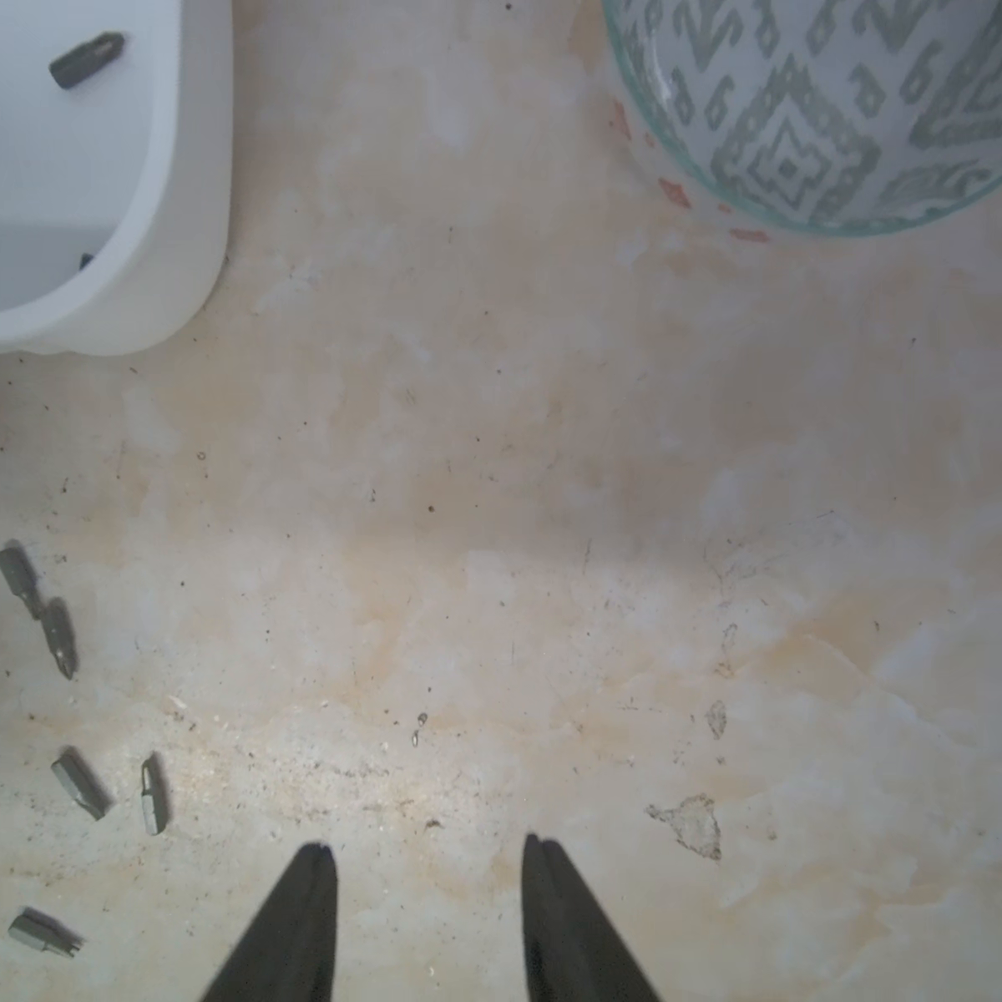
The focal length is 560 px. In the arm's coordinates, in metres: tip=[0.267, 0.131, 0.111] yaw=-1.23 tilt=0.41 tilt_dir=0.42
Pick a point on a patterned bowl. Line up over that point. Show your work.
Patterned bowl: at (834, 116)
Spot straight below the gripper: (445, 663)
Offset right in the image ≈ 0.115 m
Offset up in the image ≈ 0.160 m
Image right, in the arm's axes = (cos(yaw), sin(yaw)) = (cos(-1.23), sin(-1.23)) = (0.334, -0.942)
Image up, in the arm's axes = (-sin(yaw), cos(yaw)) = (0.942, 0.334)
Move = offset right * image right + offset up * image up = 0.115 * (0.334, -0.942) + 0.160 * (0.942, 0.334) = (0.189, -0.055) m
Target = tip + move = (0.267, 0.131) + (0.189, -0.055) = (0.456, 0.076) m
Distance to move = sqrt(0.189^2 + (-0.055)^2) = 0.197 m
Already lined up (within 0.02 m)? 0.197 >= 0.02, so no
